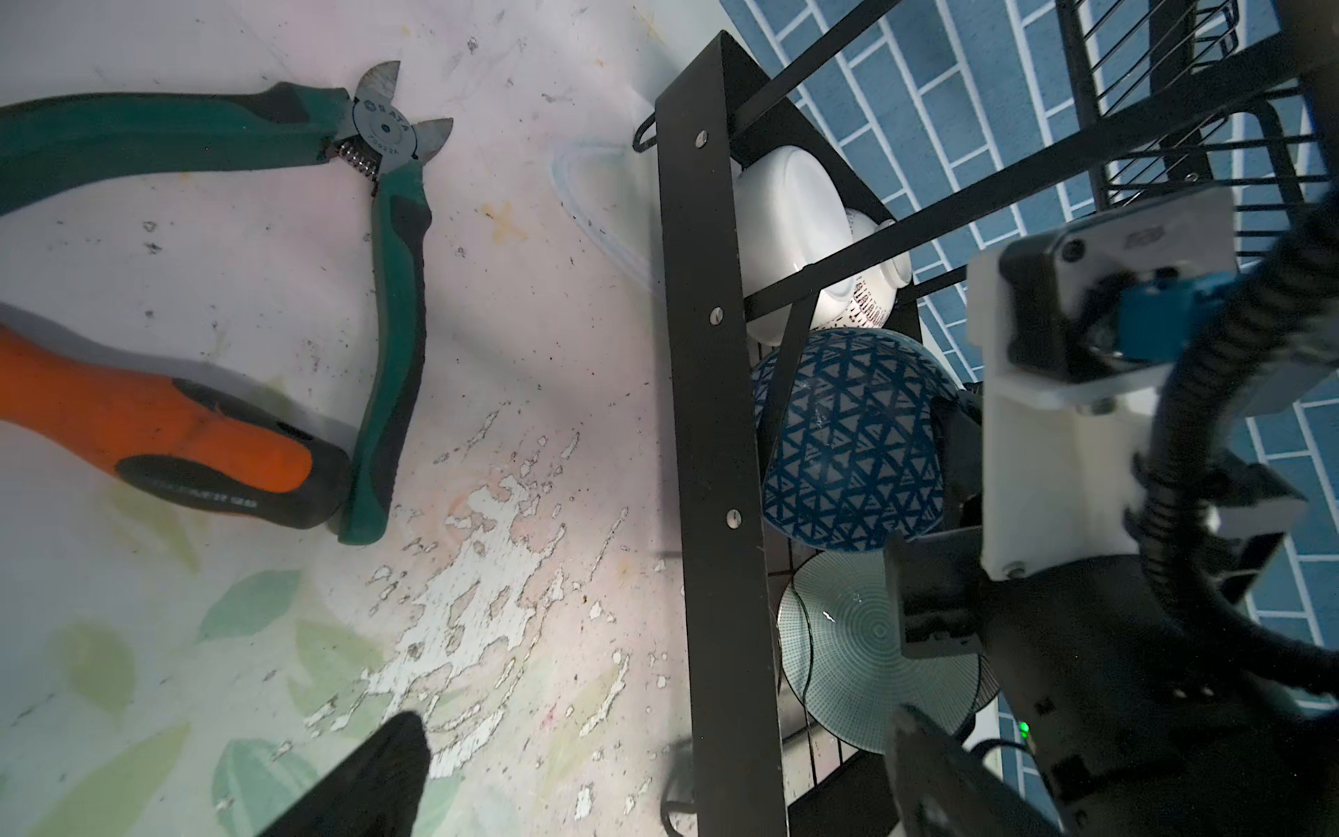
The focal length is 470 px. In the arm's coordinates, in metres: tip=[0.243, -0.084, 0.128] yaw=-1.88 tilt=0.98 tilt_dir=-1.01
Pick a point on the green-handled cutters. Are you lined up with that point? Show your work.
Green-handled cutters: at (384, 290)
Spot straight below the gripper: (427, 657)
Offset right in the picture: about -0.033 m
Offset up in the picture: about 0.123 m
Picture right, in the arm's axes = (cos(yaw), sin(yaw)) = (cos(-1.88), sin(-1.88)) = (-0.304, -0.953)
Picture up, in the arm's axes = (-sin(yaw), cos(yaw)) = (0.953, -0.304)
Move = offset right * picture right + offset up * picture up = -0.033 * (-0.304, -0.953) + 0.123 * (0.953, -0.304) = (0.127, -0.006) m
Goal = tip + move = (0.243, -0.084) + (0.127, -0.006) = (0.370, -0.090) m
Length of the move = sqrt(0.127^2 + (-0.006)^2) = 0.127 m
Lined up (within 0.02 m)? 0.127 >= 0.02, so no
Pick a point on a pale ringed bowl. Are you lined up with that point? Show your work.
Pale ringed bowl: at (848, 653)
Spot straight below the gripper: (427, 657)
Offset right in the picture: about 0.257 m
Offset up in the picture: about -0.023 m
Picture right, in the arm's axes = (cos(yaw), sin(yaw)) = (cos(-1.88), sin(-1.88)) = (-0.304, -0.953)
Picture up, in the arm's axes = (-sin(yaw), cos(yaw)) = (0.953, -0.304)
Move = offset right * picture right + offset up * picture up = 0.257 * (-0.304, -0.953) + (-0.023) * (0.953, -0.304) = (-0.100, -0.238) m
Goal = tip + move = (0.243, -0.084) + (-0.100, -0.238) = (0.143, -0.322) m
Length of the move = sqrt((-0.100)^2 + (-0.238)^2) = 0.258 m
Lined up (within 0.02 m)? 0.258 >= 0.02, so no
